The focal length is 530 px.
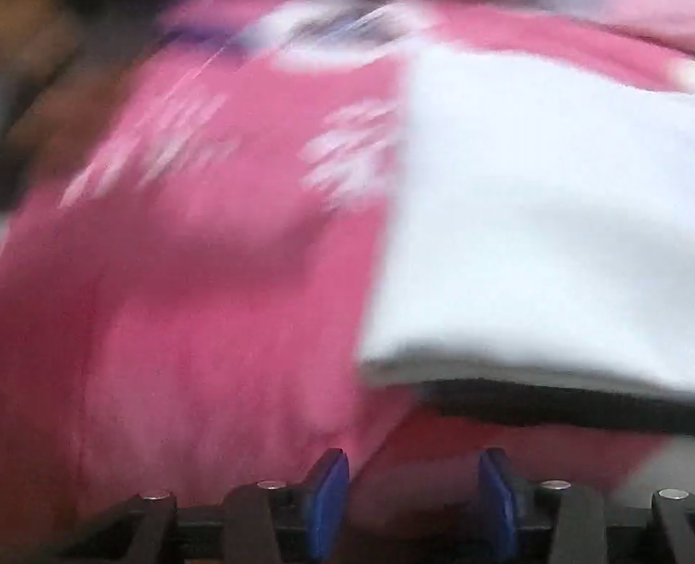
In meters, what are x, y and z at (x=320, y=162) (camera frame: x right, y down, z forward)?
(-0.017, -0.072, 0.315)

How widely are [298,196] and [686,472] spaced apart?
247 millimetres

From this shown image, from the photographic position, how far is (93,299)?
0.237 meters

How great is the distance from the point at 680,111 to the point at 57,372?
0.398 m

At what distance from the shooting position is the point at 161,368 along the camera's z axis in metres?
0.220

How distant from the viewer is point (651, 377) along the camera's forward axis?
0.173 metres

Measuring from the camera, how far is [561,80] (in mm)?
310

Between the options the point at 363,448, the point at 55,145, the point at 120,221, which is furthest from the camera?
the point at 120,221

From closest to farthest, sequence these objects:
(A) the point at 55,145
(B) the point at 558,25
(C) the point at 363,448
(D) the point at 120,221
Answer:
(A) the point at 55,145, (C) the point at 363,448, (D) the point at 120,221, (B) the point at 558,25

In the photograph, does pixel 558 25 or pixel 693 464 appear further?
pixel 558 25

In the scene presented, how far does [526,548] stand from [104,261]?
0.238 metres

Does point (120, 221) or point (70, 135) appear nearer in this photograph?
point (70, 135)

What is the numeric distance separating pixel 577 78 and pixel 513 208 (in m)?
0.181

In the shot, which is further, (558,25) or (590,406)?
(558,25)

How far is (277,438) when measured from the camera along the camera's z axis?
0.696 feet

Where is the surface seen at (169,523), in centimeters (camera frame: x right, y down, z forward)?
(-3.0, 3.9, 7.8)

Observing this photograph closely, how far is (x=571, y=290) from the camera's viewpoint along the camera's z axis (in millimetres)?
185

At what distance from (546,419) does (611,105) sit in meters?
0.202

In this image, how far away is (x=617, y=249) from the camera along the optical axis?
0.640 feet

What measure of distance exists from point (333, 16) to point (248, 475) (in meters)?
0.545

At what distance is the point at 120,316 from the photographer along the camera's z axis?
231 millimetres

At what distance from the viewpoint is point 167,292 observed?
23.8 centimetres

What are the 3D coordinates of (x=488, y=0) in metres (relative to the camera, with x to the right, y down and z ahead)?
(0.191, -0.415, 0.680)
